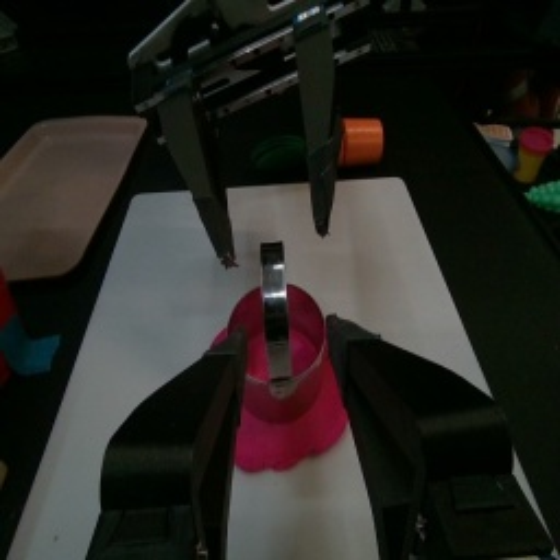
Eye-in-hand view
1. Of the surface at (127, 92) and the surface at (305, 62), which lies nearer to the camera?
surface at (305, 62)
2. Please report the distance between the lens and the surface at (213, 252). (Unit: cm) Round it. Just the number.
29
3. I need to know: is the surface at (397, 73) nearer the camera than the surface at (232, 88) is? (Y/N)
N.
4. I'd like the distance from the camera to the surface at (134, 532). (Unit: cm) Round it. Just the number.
6
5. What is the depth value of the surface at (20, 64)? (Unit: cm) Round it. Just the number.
57
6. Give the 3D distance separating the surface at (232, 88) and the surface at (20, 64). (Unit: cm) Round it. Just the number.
59
